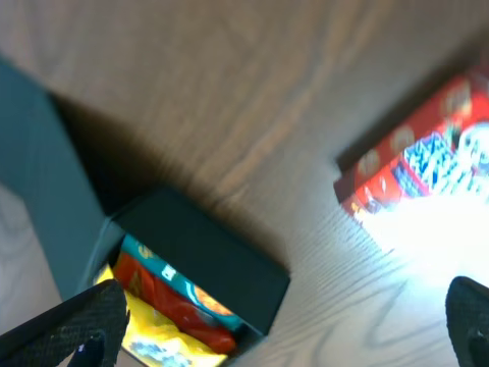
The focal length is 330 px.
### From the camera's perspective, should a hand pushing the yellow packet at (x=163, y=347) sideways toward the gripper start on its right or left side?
left

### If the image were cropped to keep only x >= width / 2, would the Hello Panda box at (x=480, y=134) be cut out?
no

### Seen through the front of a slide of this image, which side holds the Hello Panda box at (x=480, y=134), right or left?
right

